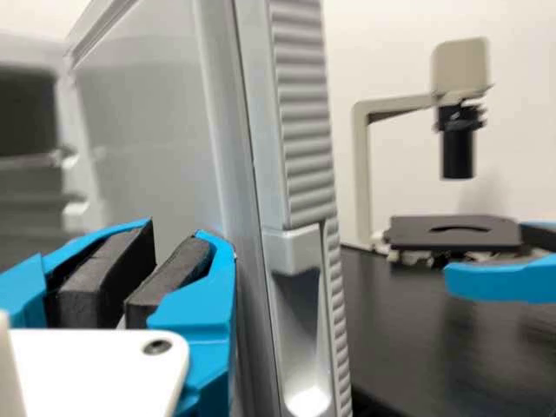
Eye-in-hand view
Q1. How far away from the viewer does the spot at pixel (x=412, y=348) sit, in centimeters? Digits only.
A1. 34.9

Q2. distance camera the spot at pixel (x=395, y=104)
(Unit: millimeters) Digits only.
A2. 528

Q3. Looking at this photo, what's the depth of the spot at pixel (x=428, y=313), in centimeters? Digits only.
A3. 41.0

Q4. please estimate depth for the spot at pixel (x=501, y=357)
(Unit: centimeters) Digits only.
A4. 32.2

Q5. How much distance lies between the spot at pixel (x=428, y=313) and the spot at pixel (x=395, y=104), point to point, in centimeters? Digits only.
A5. 27.5

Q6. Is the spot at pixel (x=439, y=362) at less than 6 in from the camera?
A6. nope

